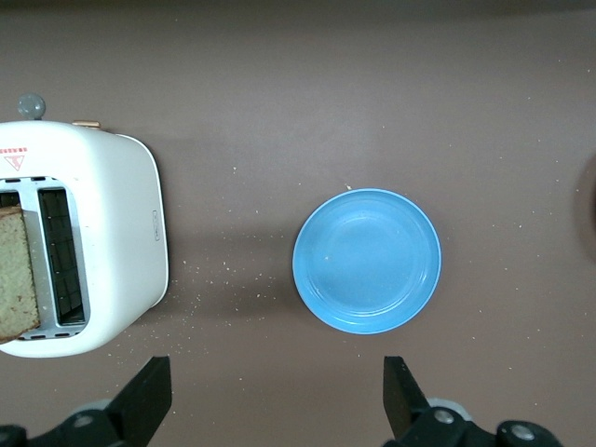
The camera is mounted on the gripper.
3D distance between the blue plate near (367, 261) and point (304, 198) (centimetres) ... 12.1
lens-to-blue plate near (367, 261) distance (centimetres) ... 49.7
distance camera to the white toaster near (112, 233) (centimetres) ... 33.8
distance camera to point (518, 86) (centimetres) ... 48.3
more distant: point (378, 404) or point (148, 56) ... point (378, 404)
